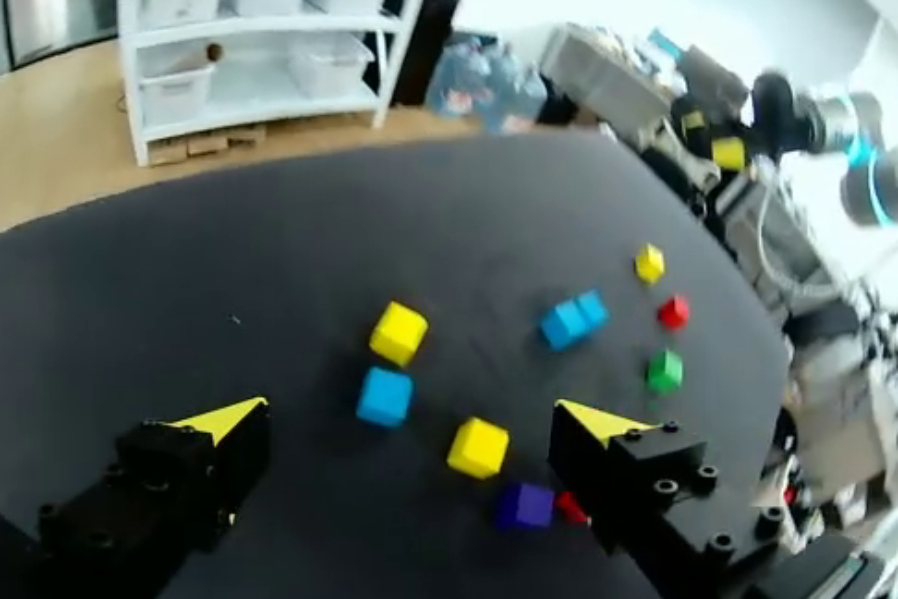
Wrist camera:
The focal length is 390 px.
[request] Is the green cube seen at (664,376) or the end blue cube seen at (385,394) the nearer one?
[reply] the end blue cube
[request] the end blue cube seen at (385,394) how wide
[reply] 3.4 centimetres
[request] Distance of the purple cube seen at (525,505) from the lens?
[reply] 22.6 centimetres
